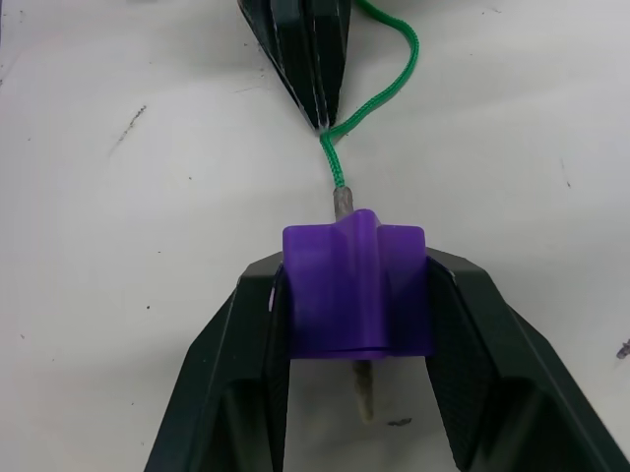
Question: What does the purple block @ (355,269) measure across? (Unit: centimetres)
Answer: 2.9 centimetres wide.

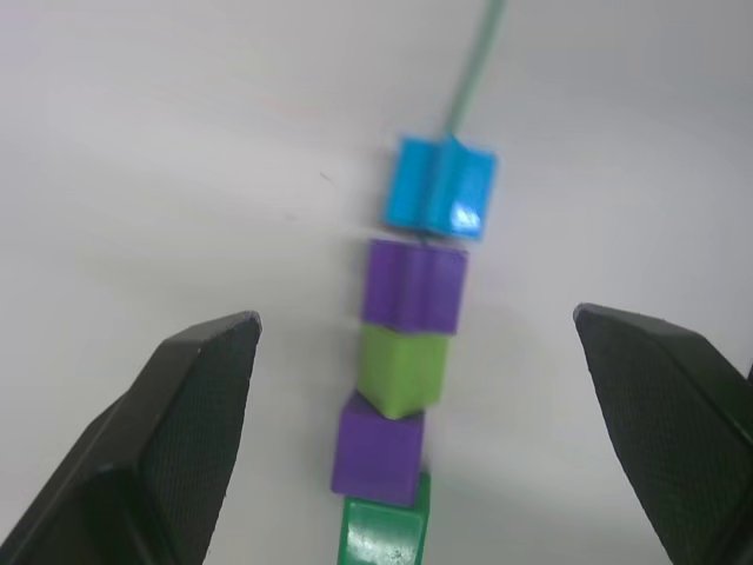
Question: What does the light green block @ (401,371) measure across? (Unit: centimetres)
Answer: 3.1 centimetres wide.

